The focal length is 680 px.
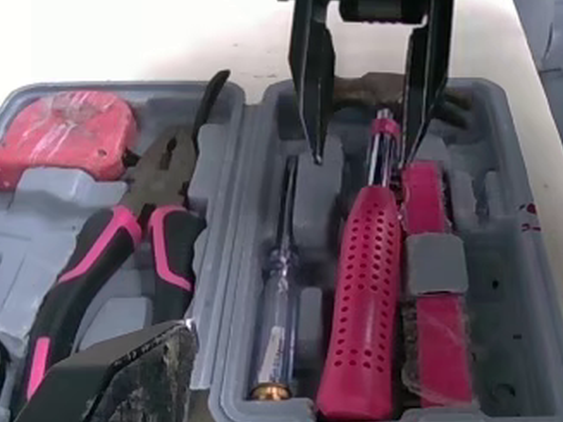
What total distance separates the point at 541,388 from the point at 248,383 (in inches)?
3.78

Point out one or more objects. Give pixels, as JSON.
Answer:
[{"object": "slim clear screwdriver", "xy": [276, 288]}]

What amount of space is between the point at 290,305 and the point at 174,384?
0.507ft

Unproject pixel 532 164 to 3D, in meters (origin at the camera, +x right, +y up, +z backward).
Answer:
(0.118, 0.022, -0.309)

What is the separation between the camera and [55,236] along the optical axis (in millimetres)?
294

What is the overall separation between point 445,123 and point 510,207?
6.6cm

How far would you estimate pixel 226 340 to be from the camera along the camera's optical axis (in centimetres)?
22.7

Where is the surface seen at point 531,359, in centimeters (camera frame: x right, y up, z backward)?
(8.5, -5.1, -22.1)

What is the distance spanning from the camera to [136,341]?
0.09 metres

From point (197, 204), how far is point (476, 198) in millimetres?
115

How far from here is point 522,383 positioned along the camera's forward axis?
0.715ft

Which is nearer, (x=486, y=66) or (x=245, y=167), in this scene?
(x=245, y=167)

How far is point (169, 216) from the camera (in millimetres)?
271

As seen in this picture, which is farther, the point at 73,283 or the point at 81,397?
the point at 73,283

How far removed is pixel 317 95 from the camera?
261 millimetres

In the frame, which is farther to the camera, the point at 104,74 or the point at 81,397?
the point at 104,74

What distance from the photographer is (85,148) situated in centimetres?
31.9

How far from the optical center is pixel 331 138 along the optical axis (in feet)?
1.01
